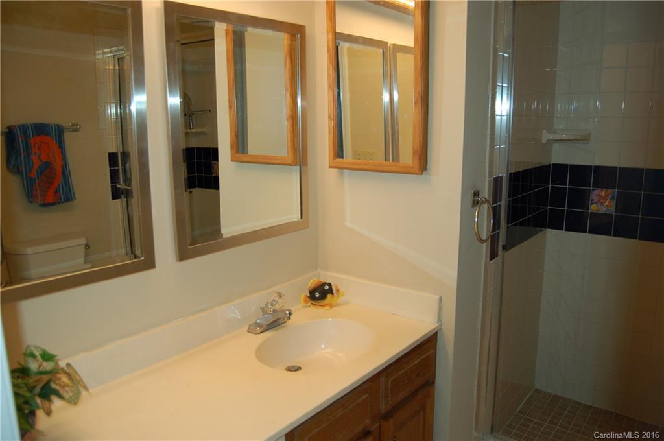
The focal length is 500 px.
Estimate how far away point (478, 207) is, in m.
1.779
